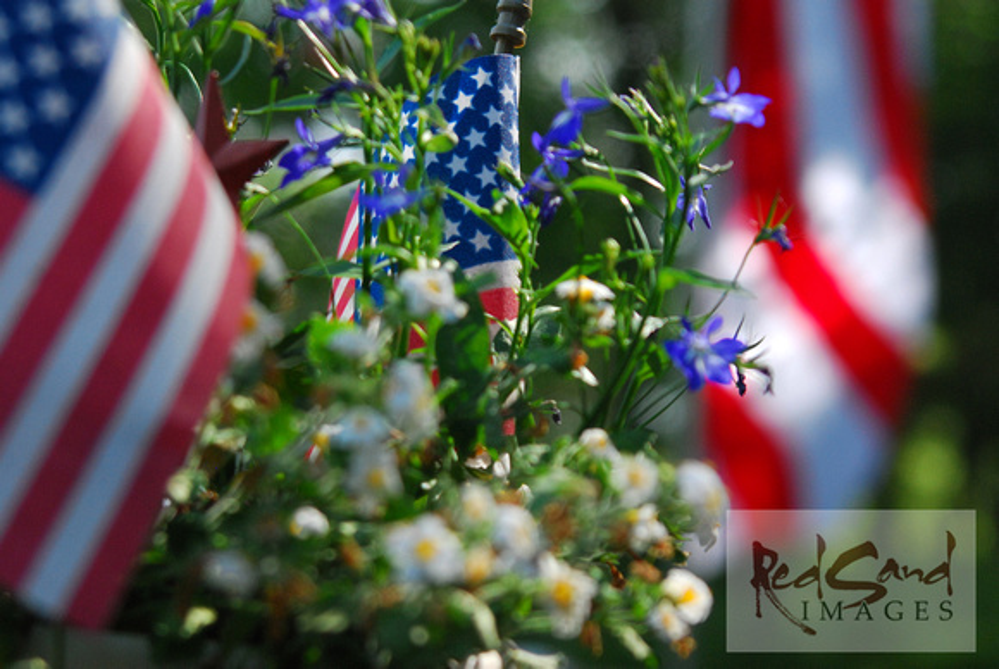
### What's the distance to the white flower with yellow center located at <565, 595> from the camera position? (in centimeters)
29.2cm

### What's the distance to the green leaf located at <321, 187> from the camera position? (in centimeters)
36.5cm

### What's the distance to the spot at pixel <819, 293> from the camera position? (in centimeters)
43.0cm

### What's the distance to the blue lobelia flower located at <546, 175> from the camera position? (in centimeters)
38.4cm

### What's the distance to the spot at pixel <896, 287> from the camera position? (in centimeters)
42.6cm

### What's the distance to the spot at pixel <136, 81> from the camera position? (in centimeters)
29.9cm

